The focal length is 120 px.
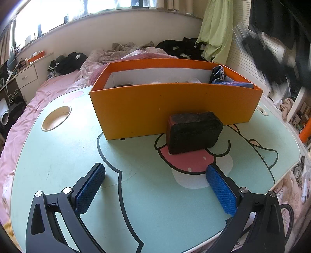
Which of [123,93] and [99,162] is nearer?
[123,93]

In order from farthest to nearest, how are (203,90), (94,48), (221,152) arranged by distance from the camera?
(94,48), (221,152), (203,90)

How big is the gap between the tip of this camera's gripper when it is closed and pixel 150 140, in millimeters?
29

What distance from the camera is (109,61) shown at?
0.81m

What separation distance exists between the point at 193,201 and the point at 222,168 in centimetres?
5.4

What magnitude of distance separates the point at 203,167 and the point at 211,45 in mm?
1086

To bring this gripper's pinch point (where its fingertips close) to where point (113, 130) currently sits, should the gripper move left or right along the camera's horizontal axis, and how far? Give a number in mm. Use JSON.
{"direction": "left", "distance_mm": 49}

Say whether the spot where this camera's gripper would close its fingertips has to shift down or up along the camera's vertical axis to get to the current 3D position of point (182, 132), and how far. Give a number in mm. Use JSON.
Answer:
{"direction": "up", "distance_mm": 34}

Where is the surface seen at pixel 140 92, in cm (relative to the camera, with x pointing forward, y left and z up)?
(10.4, 1.3, 3.4)

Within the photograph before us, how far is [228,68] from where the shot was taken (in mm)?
178

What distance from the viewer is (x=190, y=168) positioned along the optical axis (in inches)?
4.76

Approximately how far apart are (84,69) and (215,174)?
3.280 feet

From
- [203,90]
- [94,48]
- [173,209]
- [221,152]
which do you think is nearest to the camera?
[173,209]

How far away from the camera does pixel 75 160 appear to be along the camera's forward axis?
0.12 m

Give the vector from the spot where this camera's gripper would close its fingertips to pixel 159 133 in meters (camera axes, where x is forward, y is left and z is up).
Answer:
(0.023, -0.006, 0.031)

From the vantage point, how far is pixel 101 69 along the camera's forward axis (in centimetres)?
31.9

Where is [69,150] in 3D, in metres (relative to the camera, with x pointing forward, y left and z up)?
(0.132, 0.118, -0.026)

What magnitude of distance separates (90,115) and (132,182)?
5.36 inches

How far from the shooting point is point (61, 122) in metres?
0.17

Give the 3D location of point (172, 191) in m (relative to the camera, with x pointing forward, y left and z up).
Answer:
(0.104, -0.017, -0.059)

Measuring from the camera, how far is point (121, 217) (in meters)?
0.08

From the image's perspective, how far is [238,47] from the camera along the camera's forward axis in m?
0.62

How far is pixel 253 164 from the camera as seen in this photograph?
0.12 metres

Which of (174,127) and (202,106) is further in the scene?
(202,106)

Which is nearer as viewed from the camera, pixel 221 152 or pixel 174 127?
pixel 174 127

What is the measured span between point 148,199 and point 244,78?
22.9 cm
